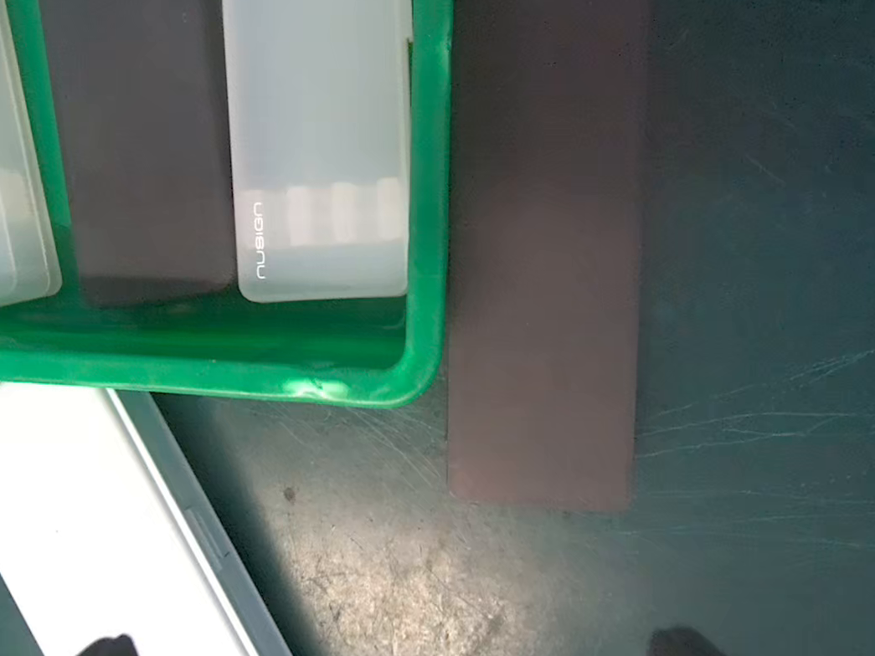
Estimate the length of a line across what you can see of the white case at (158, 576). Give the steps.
Physical span: about 9.4 cm
Opposite edges: (38, 642), (227, 540)
Span in the image = sqrt((227 - 38)^2 + (642 - 540)^2) = 215 px
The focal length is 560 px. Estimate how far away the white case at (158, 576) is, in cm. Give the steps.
Distance = focal length * physical span / span in the image = 560 * 9.4 / 215 = 24.5 cm
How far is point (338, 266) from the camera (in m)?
0.207
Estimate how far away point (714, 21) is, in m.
0.205
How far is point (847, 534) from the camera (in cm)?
21.3
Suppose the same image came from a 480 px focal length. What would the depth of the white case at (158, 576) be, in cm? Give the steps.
Distance = focal length * physical span / span in the image = 480 * 9.4 / 215 = 21.0 cm
